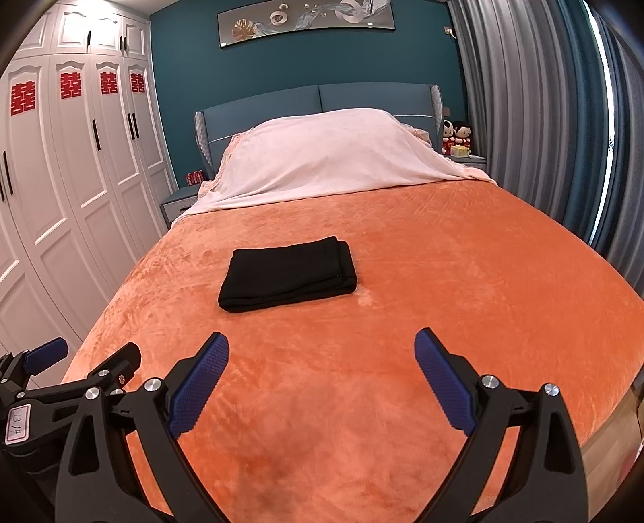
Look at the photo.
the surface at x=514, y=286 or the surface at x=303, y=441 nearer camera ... the surface at x=303, y=441
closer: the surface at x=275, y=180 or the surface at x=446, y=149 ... the surface at x=275, y=180
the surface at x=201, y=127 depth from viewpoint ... 1499 mm
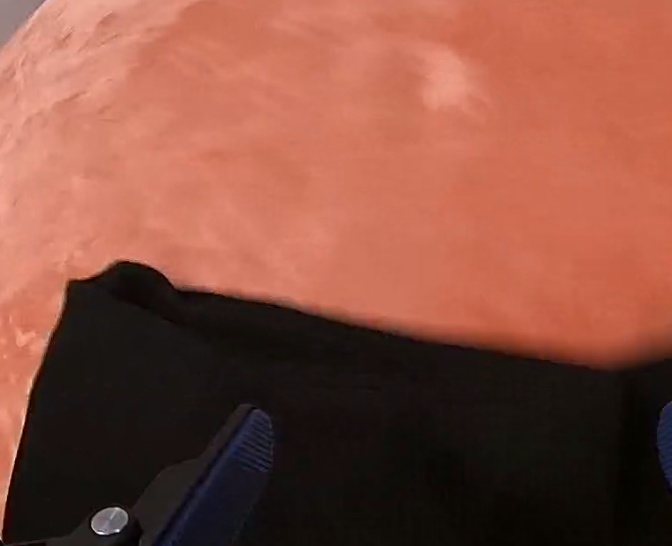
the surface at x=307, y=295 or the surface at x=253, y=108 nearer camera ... the surface at x=307, y=295
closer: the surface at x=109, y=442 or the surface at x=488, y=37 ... the surface at x=109, y=442
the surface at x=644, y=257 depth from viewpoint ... 236 mm
